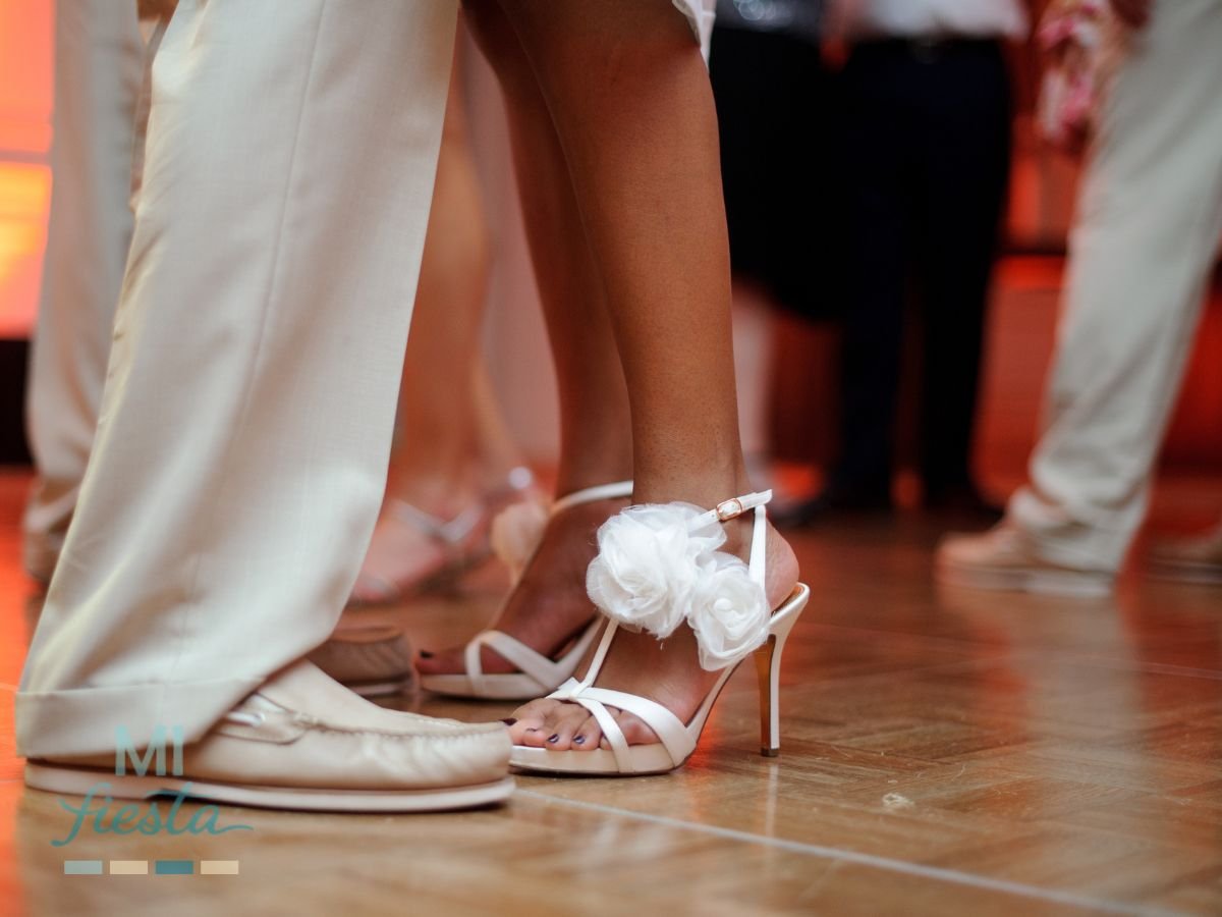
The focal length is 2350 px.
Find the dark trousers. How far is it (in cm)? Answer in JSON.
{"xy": [919, 247], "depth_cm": 447.5}
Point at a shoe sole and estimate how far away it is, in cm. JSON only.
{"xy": [268, 793], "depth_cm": 145.6}
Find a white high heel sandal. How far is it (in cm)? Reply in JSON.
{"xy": [659, 600], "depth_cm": 157.0}
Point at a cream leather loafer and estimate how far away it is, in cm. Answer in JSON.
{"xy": [316, 756], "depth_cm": 145.1}
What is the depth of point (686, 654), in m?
1.61
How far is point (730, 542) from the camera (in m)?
1.63
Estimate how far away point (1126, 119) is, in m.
2.86
